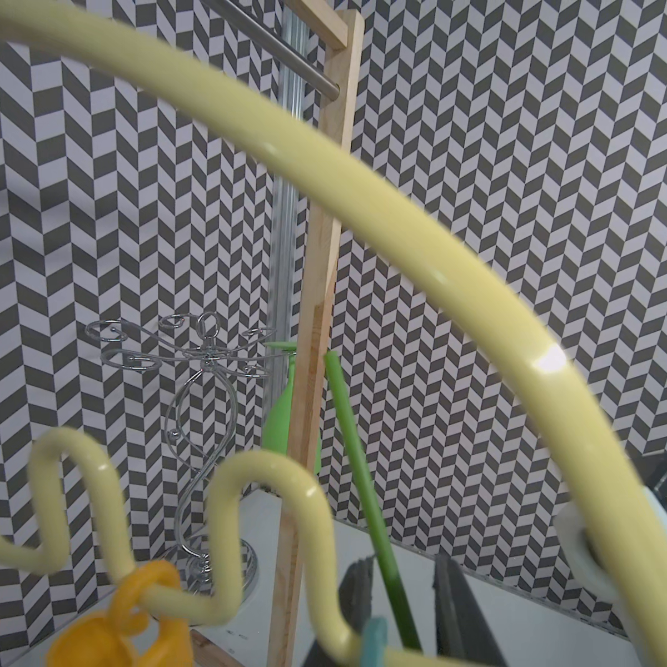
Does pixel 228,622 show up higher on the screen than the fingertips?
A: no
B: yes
A
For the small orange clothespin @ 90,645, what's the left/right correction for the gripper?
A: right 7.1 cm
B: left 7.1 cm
B
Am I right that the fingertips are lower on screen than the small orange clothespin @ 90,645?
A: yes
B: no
B
